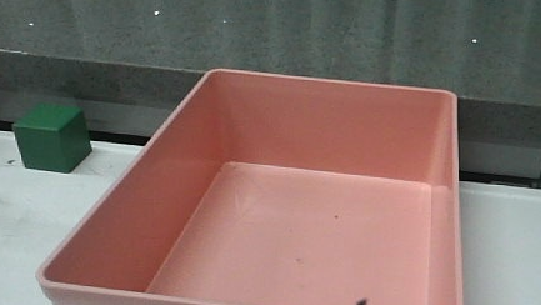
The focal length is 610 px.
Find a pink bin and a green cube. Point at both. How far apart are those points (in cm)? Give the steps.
Pink bin: pixel (286, 199), depth ≈ 59.1 cm
Green cube: pixel (53, 141), depth ≈ 60.1 cm
Gap across the image ≈ 23.4 cm
Depth gap = 60.1 − 59.1 = 1.0 cm
Total distance = √(gap across the image² + depth gap²) = √(23.4² + 1.0²) = 23.4 cm
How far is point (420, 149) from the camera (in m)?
0.606
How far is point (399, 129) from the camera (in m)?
0.597
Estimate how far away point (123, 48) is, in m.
0.652
